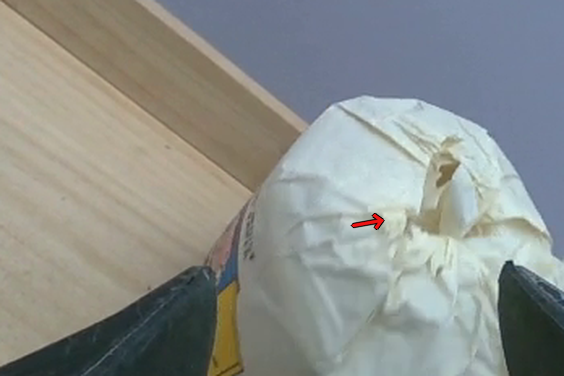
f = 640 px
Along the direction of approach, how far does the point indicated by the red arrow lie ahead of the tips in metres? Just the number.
0.048
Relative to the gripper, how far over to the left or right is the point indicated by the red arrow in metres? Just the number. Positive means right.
+0.008
